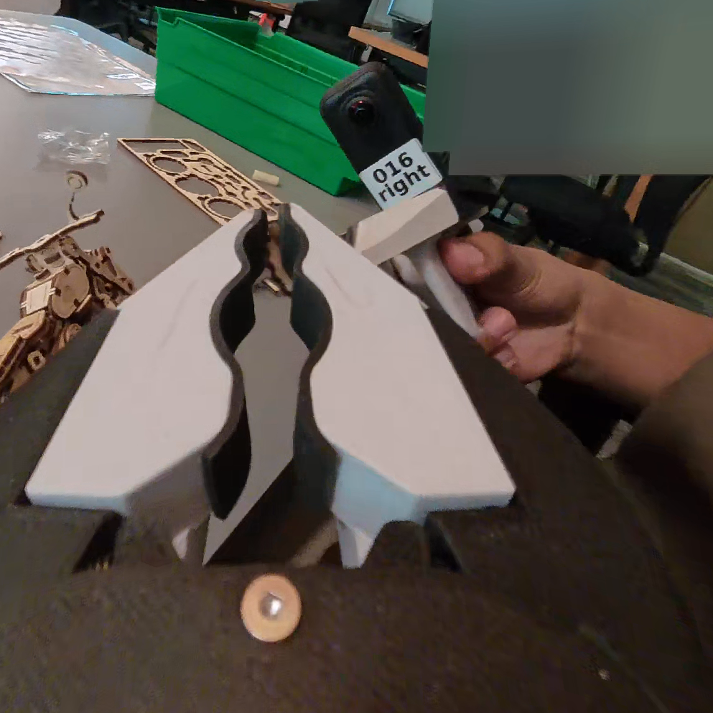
The surface at 69,100 lies at roughly 44.7cm from the camera.
The surface at 673,192 has a depth from the camera of 194.3cm.
The depth at the surface at 315,208 is 46.7cm.
From the viewpoint of this photo, the surface at 140,231 is 32.3cm away.
Looking through the camera, the surface at 184,401 is about 7.6cm away.
